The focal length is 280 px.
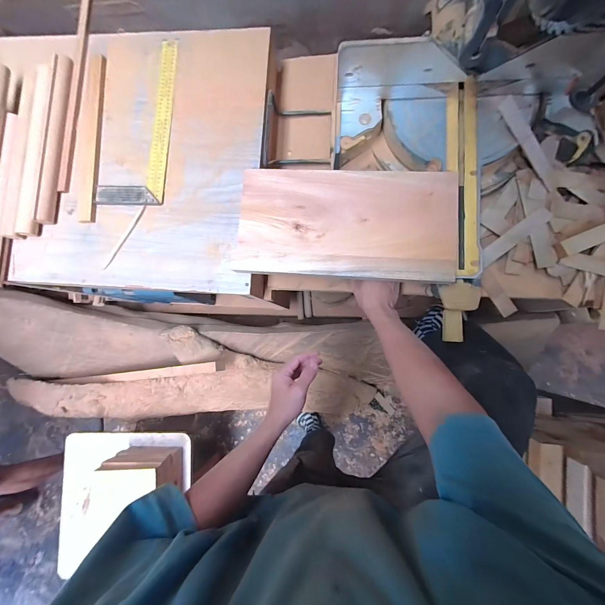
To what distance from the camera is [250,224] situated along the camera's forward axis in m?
0.56

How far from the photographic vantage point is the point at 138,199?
62.2 cm

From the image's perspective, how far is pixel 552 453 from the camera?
54.7 centimetres

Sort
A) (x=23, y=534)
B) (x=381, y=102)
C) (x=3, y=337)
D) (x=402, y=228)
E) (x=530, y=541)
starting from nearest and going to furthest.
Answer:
1. (x=530, y=541)
2. (x=402, y=228)
3. (x=381, y=102)
4. (x=3, y=337)
5. (x=23, y=534)

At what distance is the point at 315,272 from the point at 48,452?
2133 millimetres

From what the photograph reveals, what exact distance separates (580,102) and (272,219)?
0.64m

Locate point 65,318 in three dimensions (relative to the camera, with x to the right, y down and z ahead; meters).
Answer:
(-0.888, 0.059, 1.039)

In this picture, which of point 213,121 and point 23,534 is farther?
point 23,534

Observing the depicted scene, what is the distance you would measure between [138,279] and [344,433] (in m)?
1.21

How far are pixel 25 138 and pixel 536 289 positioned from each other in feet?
3.98

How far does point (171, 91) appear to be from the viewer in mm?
650

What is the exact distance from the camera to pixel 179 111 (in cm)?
63.9

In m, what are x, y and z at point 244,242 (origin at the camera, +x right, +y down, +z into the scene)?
(-0.116, -0.121, 0.560)

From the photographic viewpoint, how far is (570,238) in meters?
0.59

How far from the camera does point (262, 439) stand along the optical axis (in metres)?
0.44

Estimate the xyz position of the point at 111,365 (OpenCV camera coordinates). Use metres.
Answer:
(-0.930, 0.305, 1.350)

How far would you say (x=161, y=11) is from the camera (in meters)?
1.05

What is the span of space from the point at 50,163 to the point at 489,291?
1054 mm

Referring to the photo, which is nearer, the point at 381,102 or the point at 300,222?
the point at 300,222

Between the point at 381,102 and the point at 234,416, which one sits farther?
the point at 234,416

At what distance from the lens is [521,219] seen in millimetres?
606

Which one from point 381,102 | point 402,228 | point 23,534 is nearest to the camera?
point 402,228

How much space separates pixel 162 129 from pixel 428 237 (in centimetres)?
63.4
